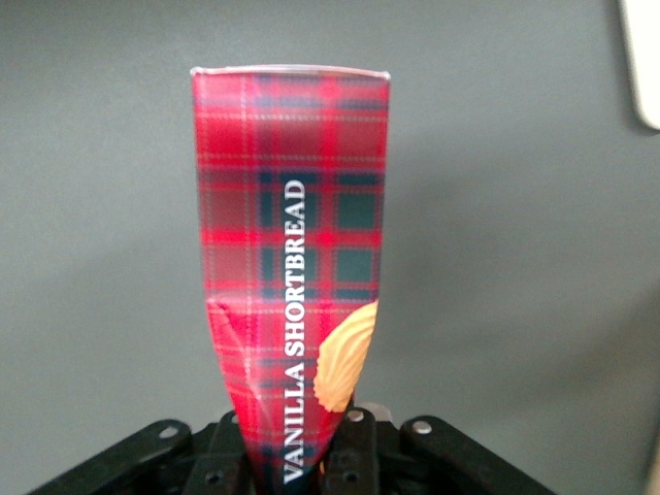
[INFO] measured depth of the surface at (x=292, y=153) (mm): 84
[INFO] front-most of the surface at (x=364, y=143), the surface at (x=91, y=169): surface at (x=364, y=143)
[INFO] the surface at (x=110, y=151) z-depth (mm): 379
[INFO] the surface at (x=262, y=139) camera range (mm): 83
